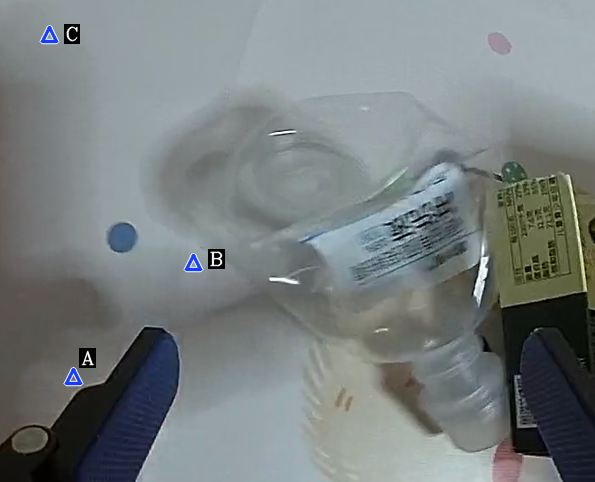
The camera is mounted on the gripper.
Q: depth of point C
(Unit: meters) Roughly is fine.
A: 0.18 metres
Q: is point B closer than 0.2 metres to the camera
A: yep
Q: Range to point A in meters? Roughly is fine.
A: 0.15 metres
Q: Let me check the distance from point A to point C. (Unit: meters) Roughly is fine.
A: 0.13 metres
